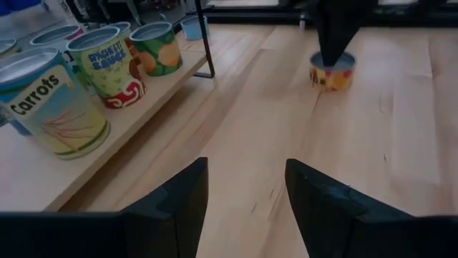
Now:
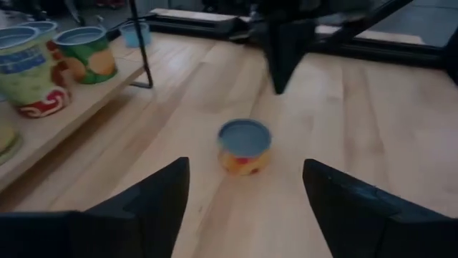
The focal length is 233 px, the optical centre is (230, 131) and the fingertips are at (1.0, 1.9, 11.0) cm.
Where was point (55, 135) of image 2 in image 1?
[135, 122]
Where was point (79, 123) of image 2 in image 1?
[153, 112]
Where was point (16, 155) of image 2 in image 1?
[106, 140]
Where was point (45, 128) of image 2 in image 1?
[126, 117]
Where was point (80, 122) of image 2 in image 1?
[154, 111]
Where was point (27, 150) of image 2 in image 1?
[114, 135]
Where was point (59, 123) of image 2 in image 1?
[137, 112]
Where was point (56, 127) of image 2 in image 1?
[135, 116]
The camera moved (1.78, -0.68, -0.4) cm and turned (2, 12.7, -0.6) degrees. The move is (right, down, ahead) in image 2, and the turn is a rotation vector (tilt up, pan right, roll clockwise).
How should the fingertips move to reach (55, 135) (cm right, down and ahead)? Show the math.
Match in image 1: (135, 122)
Lens distortion: small, but the point shifts too little to triangulate reliably
Depth by eye ≈ 25.5 cm
Right of the camera ≈ -19.5 cm
Down from the camera ≈ 0.4 cm
From the fingertips = (right, down, depth) − fingertips = (-19.5, 0.4, 25.5) − (1.0, 1.9, 11.0) = (-20.5, -1.5, 14.5) cm
Would the fingertips close on that exact spot? no
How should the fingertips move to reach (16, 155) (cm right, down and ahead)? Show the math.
Match in image 1: (106, 140)
Lens distortion: small, but the point shifts too little to triangulate reliably
Depth by eye ≈ 23.2 cm
Right of the camera ≈ -21.7 cm
Down from the camera ≈ 2.4 cm
From the fingertips = (right, down, depth) − fingertips = (-21.7, 2.4, 23.2) − (1.0, 1.9, 11.0) = (-22.7, 0.5, 12.2) cm
Would the fingertips close on that exact spot? no
